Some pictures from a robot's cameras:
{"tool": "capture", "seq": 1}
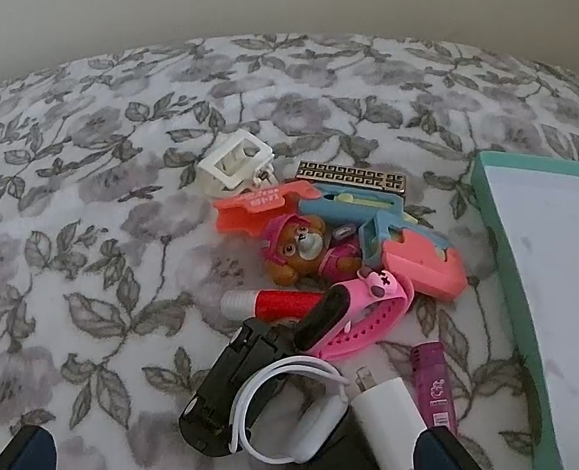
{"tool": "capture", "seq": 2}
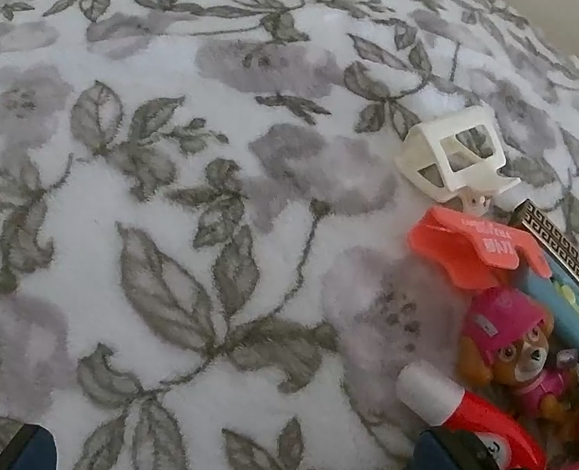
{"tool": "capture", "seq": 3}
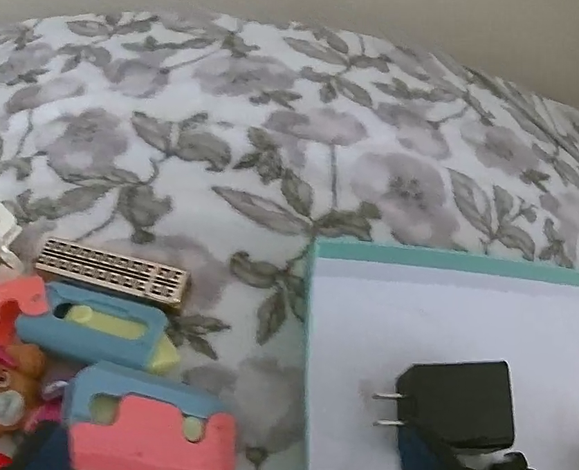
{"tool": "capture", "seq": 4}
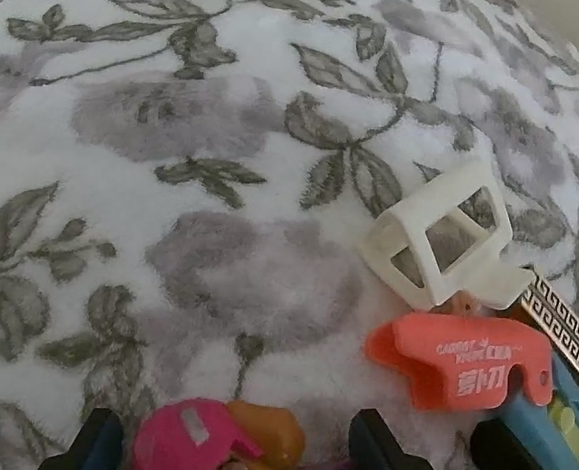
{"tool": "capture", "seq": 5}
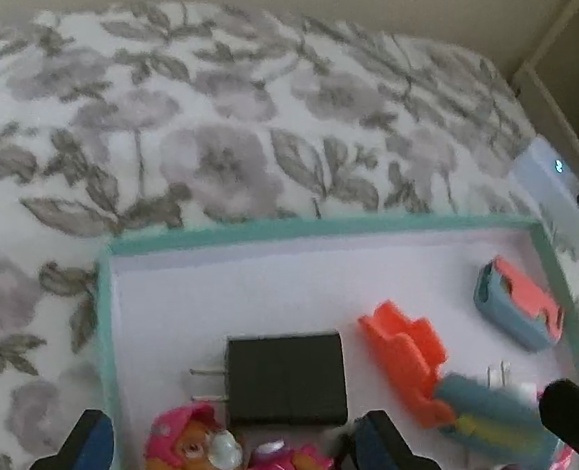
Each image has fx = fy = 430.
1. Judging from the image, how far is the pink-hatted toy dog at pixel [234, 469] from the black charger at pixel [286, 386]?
42 mm
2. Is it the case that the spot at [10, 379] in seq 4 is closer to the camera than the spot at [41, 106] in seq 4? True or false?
True
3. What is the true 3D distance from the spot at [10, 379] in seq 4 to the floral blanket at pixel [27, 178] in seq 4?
70 mm
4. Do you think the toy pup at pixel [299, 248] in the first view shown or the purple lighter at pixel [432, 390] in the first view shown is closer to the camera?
The purple lighter
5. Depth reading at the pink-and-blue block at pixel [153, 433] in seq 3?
138 mm
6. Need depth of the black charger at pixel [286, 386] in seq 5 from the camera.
169 mm
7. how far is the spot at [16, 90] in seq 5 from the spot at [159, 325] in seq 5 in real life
212 mm
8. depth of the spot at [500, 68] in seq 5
522 mm
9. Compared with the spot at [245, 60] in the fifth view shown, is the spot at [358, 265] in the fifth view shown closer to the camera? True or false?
True
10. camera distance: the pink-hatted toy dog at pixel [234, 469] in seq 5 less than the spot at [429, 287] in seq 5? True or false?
True
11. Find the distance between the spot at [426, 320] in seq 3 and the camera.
217 mm
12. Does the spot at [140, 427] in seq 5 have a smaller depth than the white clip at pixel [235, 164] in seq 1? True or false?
True
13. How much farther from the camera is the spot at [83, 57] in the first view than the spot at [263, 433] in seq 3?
393 mm
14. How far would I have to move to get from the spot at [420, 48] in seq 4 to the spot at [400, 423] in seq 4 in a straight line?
182 mm
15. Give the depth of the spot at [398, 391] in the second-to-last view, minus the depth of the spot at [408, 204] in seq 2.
-65 mm
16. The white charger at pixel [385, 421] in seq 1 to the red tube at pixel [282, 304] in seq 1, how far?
89 mm
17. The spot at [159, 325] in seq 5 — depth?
195 mm
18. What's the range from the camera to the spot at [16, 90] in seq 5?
252 mm
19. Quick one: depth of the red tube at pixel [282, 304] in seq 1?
233 mm
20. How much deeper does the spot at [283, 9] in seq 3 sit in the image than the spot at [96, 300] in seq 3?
215 mm
